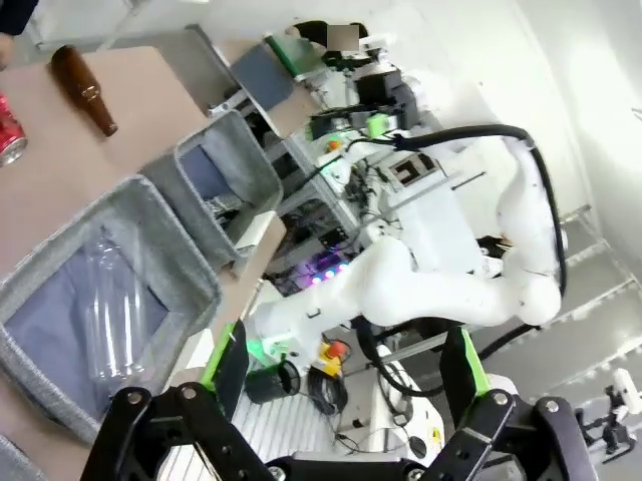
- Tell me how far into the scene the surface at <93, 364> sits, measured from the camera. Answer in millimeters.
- 334 millimeters
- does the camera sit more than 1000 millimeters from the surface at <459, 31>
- yes
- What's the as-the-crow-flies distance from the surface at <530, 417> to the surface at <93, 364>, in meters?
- 0.411 meters
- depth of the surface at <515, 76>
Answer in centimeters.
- 259.8 centimeters
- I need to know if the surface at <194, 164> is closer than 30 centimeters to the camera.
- no
